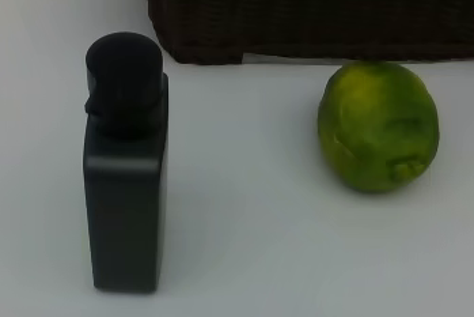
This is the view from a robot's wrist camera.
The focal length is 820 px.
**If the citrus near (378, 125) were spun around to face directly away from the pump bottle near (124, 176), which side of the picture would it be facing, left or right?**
right

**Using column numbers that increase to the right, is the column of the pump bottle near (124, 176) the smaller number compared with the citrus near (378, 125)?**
yes

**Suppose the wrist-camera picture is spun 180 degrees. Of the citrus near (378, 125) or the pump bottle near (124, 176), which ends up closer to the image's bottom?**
the citrus

